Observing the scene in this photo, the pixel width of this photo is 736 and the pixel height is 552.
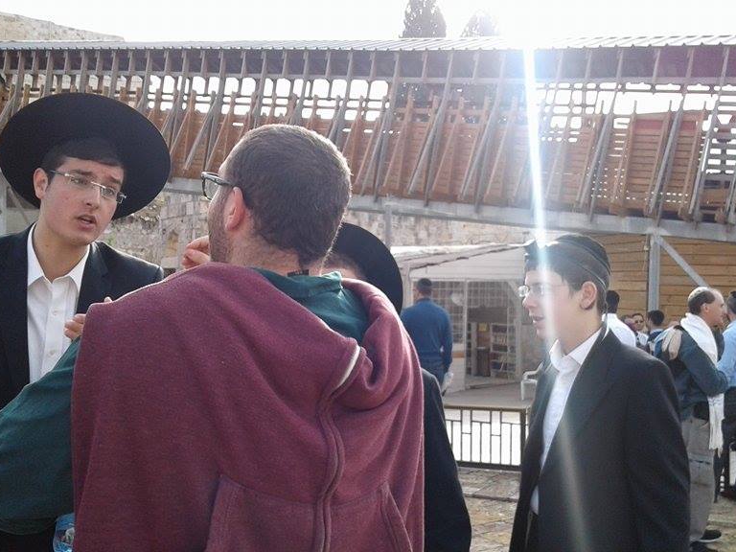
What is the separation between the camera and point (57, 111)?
2.75 meters

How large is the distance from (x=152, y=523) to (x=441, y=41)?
18.1 metres

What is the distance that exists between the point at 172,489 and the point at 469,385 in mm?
21824

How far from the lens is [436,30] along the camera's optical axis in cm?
4309

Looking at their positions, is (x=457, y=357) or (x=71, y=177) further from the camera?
(x=457, y=357)

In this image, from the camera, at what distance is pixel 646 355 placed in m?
3.43

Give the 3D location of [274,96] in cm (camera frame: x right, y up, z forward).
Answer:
(-196, 378, 1908)

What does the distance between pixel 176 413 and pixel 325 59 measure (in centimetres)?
1812

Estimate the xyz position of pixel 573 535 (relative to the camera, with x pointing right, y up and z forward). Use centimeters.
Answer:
(73, -92, 325)

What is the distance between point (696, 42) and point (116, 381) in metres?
14.8

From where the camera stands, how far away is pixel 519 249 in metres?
22.3

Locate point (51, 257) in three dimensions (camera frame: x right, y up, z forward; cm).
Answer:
(-97, 6, 276)

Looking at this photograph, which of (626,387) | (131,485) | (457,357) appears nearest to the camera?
(131,485)

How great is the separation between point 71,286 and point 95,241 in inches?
7.8

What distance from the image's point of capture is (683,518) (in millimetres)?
3241

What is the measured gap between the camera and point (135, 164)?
2932 mm

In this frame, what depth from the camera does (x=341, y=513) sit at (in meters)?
1.67

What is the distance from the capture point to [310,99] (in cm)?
1882

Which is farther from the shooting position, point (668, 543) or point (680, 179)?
point (680, 179)

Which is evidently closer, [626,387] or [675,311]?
[626,387]

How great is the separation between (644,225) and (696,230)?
2.74 feet

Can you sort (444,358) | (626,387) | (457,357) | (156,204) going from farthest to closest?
(156,204)
(457,357)
(444,358)
(626,387)

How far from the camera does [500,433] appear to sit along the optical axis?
34.6 feet
